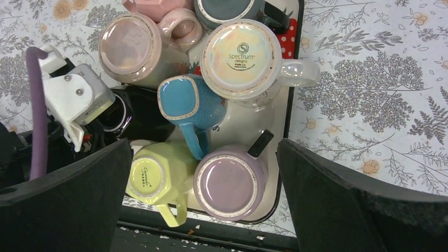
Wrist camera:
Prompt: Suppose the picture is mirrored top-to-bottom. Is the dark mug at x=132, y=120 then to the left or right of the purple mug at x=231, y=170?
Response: left

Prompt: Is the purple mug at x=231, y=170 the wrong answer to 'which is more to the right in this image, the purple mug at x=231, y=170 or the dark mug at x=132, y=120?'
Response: no

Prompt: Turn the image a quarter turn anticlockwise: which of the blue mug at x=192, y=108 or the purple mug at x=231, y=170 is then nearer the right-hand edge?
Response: the purple mug

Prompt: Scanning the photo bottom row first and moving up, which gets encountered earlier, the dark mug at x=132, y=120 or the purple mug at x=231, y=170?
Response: the purple mug

